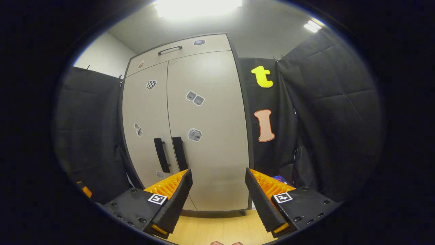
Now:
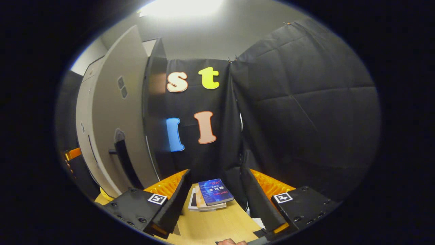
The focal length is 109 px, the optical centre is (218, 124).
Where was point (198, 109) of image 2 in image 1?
[258, 108]
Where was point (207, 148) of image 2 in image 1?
[266, 146]
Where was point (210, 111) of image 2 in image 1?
[269, 109]
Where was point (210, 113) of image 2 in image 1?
[269, 112]
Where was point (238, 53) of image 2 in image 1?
[283, 53]
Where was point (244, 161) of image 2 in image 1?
[298, 158]
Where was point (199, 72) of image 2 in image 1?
[252, 71]
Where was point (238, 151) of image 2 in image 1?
[293, 148]
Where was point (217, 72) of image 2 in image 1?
[268, 71]
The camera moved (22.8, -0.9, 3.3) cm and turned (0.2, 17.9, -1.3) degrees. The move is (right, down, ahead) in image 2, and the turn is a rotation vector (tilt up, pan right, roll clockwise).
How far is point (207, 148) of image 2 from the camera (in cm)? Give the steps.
Same point in image 1: (266, 146)
Lens distortion: too large to triangulate
Estimated depth ≈ 95.6 cm
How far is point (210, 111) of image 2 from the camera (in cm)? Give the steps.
Same point in image 1: (269, 109)
Lens distortion: too large to triangulate
Estimated depth ≈ 96.2 cm
